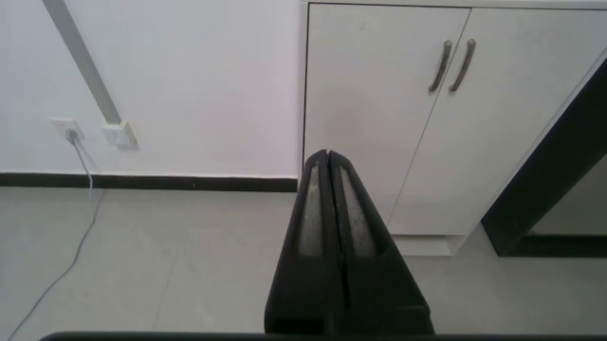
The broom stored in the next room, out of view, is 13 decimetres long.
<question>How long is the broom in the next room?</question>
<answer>The broom is 13 decimetres long.</answer>
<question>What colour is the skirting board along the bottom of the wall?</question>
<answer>Black</answer>
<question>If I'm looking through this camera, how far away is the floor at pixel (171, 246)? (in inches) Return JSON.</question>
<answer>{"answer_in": 46.1}</answer>
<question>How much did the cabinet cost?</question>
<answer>The photo can't tell me what the cabinet cost.</answer>
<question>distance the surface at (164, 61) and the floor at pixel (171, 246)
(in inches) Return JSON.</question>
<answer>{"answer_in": 26.1}</answer>
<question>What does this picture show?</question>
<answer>A black gripper points out over a pale floor towards a white wall with a plugged-in cable and a white two-door cabinet.</answer>
